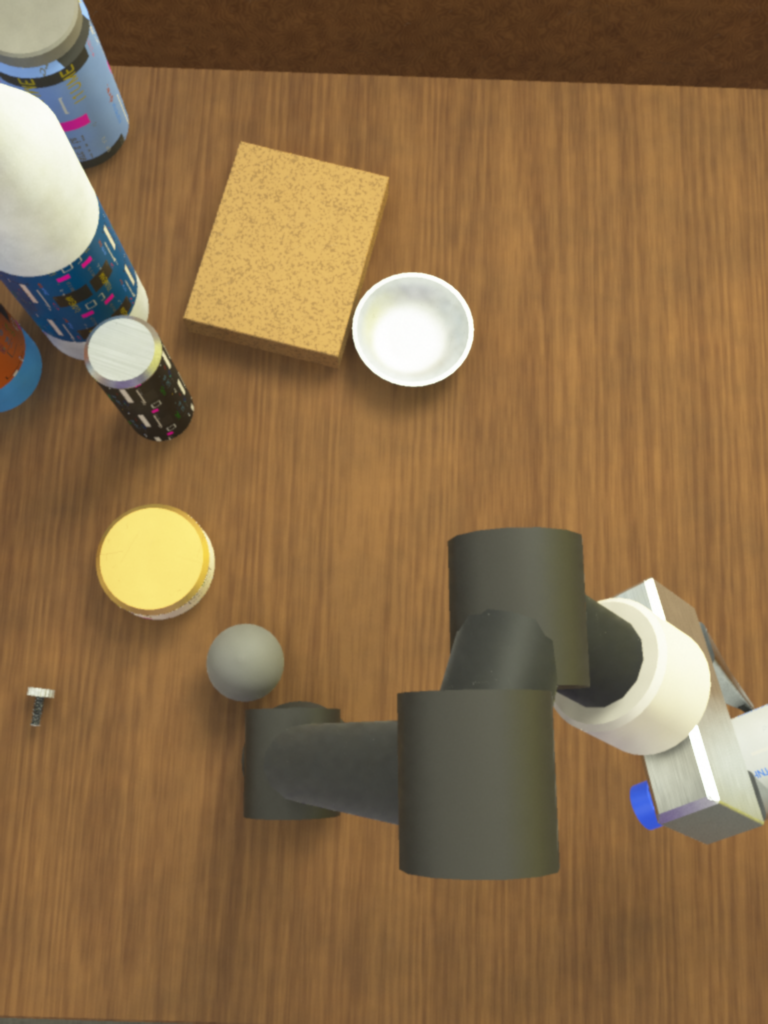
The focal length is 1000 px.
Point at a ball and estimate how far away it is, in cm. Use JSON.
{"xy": [245, 662], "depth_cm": 71.0}
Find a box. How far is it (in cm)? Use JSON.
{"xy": [287, 255], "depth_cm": 81.0}
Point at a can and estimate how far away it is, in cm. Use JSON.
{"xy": [155, 561], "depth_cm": 74.7}
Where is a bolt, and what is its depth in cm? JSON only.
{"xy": [39, 702], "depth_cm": 74.5}
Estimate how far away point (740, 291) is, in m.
0.838
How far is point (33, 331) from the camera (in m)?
0.822
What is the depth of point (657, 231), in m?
0.849
